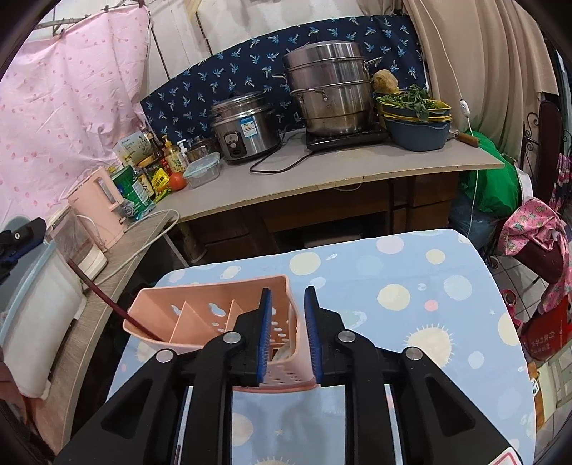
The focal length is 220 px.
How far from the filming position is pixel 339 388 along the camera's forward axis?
8.22 inches

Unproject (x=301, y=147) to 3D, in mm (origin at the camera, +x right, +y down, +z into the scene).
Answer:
(51, -350, 787)

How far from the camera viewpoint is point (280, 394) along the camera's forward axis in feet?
0.73

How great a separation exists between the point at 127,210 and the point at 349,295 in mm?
811

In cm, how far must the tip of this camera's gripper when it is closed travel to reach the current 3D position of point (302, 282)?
22.8

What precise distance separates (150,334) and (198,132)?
1.13m

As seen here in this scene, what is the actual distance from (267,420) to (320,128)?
0.76 metres

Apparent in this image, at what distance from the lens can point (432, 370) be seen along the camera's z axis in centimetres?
5.2

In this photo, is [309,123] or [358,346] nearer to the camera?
[358,346]

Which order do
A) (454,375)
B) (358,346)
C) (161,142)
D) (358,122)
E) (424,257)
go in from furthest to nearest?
(161,142) > (358,122) > (424,257) > (454,375) > (358,346)

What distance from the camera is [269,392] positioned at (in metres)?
0.23

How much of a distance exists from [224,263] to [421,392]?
0.44 meters

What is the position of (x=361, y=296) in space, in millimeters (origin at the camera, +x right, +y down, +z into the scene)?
(106, 81, 299)

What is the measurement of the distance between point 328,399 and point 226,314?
0.15 meters

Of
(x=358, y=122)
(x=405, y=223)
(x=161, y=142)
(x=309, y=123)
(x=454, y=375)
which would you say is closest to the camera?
(x=454, y=375)

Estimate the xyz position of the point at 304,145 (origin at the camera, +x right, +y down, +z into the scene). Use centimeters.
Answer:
(6.3, -36.9, 80.3)

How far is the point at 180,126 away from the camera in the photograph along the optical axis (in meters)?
0.99

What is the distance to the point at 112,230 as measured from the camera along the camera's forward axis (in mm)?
569

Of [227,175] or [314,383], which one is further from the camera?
[227,175]

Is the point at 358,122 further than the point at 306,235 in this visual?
No

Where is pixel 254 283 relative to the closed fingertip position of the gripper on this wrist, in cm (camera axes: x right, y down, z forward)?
(-2.9, 0.0, 5.6)

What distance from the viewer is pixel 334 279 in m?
0.34

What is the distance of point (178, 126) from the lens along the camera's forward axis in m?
0.99

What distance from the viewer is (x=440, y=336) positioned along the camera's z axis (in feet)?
0.69

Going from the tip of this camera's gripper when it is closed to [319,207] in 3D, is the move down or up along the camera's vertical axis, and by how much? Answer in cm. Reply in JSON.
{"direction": "up", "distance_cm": 13.8}

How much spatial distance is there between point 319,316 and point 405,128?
63.7 centimetres

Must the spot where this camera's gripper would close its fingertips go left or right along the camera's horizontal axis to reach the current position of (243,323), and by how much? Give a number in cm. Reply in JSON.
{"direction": "left", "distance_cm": 2.0}
